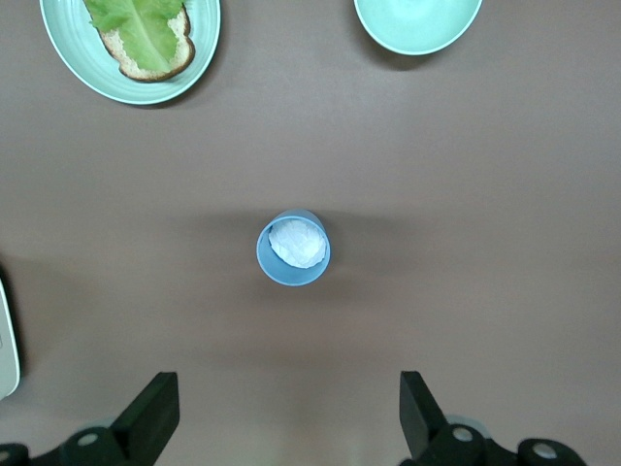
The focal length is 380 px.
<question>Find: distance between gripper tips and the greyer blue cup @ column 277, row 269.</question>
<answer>274 mm</answer>
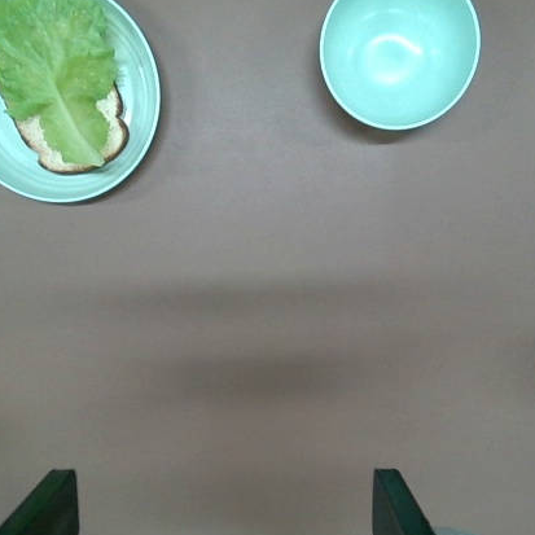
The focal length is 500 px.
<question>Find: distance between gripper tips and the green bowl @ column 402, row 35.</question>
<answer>438 mm</answer>
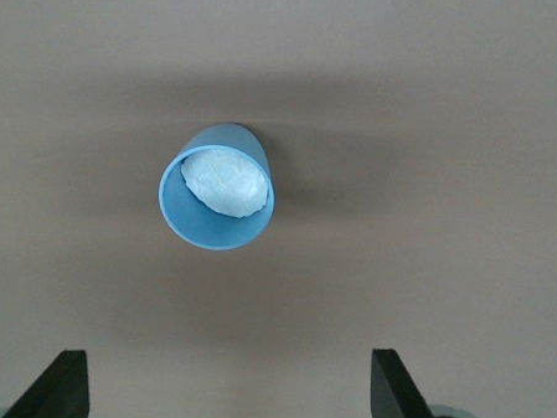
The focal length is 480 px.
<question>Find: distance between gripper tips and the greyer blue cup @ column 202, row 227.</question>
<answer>202 mm</answer>
